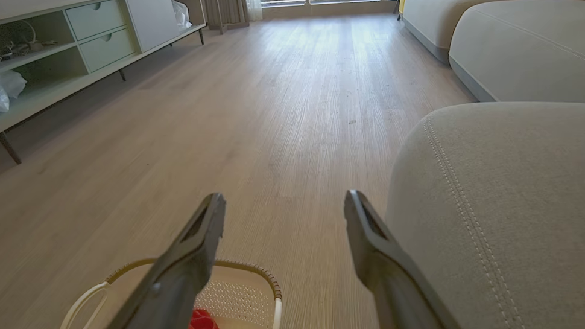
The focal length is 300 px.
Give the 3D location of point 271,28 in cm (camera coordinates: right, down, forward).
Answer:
(-20.7, -135.7, 293.8)

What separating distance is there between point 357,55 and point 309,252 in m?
1.597

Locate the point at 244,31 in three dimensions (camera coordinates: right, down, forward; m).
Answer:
(-0.481, -1.329, 2.947)

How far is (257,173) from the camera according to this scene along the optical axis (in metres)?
0.957

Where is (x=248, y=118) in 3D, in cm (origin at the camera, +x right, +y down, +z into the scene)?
(-19.0, -19.7, 129.1)

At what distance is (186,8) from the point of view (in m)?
2.293

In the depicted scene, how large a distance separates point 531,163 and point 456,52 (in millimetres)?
1265

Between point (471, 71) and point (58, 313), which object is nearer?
point (58, 313)

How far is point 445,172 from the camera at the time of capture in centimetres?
35.7

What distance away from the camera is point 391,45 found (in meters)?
2.074

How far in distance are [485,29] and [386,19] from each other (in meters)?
1.953

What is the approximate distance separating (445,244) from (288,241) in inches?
18.27

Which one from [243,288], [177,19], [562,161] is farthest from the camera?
[177,19]

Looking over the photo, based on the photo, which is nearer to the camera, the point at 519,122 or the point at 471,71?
the point at 519,122

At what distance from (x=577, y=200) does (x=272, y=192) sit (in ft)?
2.243

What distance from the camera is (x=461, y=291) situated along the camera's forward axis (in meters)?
0.258

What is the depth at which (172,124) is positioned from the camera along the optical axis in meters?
1.311

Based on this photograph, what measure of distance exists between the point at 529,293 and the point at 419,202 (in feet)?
0.574

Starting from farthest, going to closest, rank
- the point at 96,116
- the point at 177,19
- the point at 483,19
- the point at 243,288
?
the point at 177,19
the point at 96,116
the point at 483,19
the point at 243,288

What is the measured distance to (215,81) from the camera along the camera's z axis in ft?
5.698

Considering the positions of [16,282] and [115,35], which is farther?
[115,35]

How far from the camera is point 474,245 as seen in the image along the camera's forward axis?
268 mm

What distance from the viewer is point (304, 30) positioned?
275.3 cm
